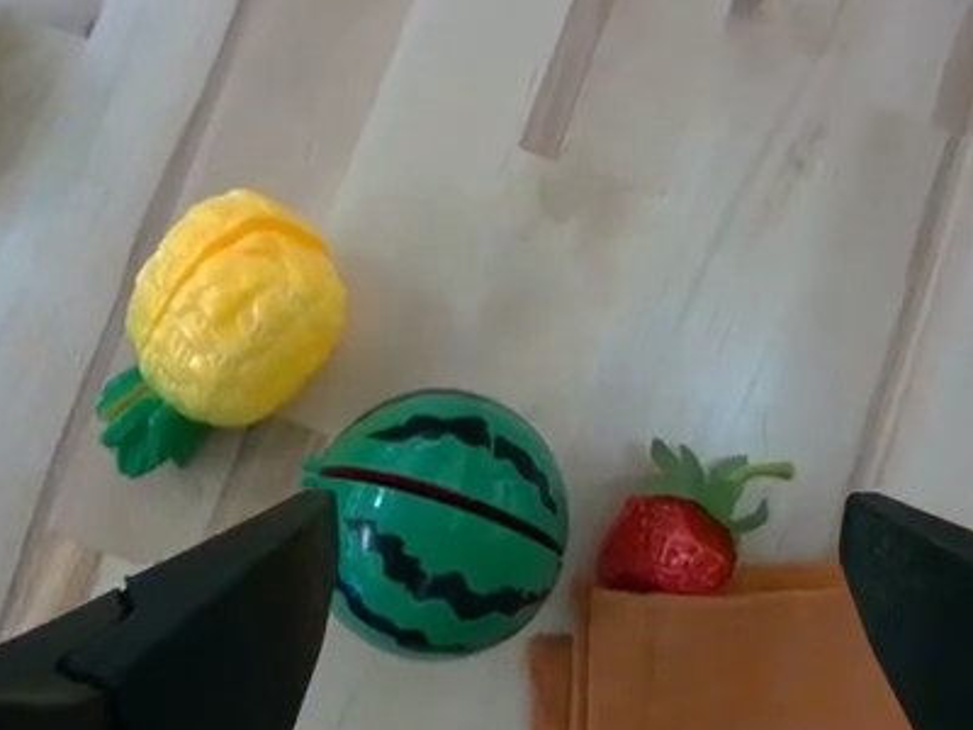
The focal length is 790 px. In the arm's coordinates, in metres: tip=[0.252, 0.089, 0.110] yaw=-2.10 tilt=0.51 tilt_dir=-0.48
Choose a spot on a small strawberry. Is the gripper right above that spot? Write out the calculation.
Small strawberry: pixel (675, 538)
Where the gripper would land: (573, 519)
Error right in the image ~ 0.023 m
Error up in the image ~ -0.005 m
Image right, in the arm's axes = (cos(yaw), sin(yaw)) = (cos(-2.10), sin(-2.10)) = (-0.505, -0.863)
Image up, in the arm's axes = (-sin(yaw), cos(yaw)) = (0.863, -0.505)
Move = error right * image right + error up * image up = 0.023 * (-0.505, -0.863) + (-0.005) * (0.863, -0.505) = (-0.016, -0.017) m
New position = tip + move = (0.252, 0.089) + (-0.016, -0.017) = (0.236, 0.072) m
Length of the move = sqrt((-0.016)**2 + (-0.017)**2) = 0.023 m
Lined up (within 0.02 m)? 0.023 >= 0.02, so no
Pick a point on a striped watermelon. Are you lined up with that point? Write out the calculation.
Striped watermelon: pixel (443, 521)
Where the gripper would land: (573, 519)
Error right in the image ~ -0.029 m
Error up in the image ~ 0.000 m
Image right, in the arm's axes = (cos(yaw), sin(yaw)) = (cos(-2.10), sin(-2.10)) = (-0.505, -0.863)
Image up, in the arm's axes = (-sin(yaw), cos(yaw)) = (0.863, -0.505)
Move = error right * image right + error up * image up = -0.029 * (-0.505, -0.863) + 0.000 * (0.863, -0.505) = (0.015, 0.025) m
New position = tip + move = (0.252, 0.089) + (0.015, 0.025) = (0.267, 0.114) m
Length of the move = sqrt(0.015**2 + 0.025**2) = 0.029 m
Lined up (within 0.02 m)? 0.029 >= 0.02, so no
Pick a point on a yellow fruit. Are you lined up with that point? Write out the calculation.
Yellow fruit: pixel (237, 307)
Where the gripper would land: (573, 519)
Error right in the image ~ -0.079 m
Error up in the image ~ 0.049 m
Image right, in the arm's axes = (cos(yaw), sin(yaw)) = (cos(-2.10), sin(-2.10)) = (-0.505, -0.863)
Image up, in the arm's axes = (-sin(yaw), cos(yaw)) = (0.863, -0.505)
Move = error right * image right + error up * image up = -0.079 * (-0.505, -0.863) + 0.049 * (0.863, -0.505) = (0.082, 0.043) m
New position = tip + move = (0.252, 0.089) + (0.082, 0.043) = (0.334, 0.132) m
Length of the move = sqrt(0.082**2 + 0.043**2) = 0.093 m
Lined up (within 0.02 m)? 0.093 >= 0.02, so no
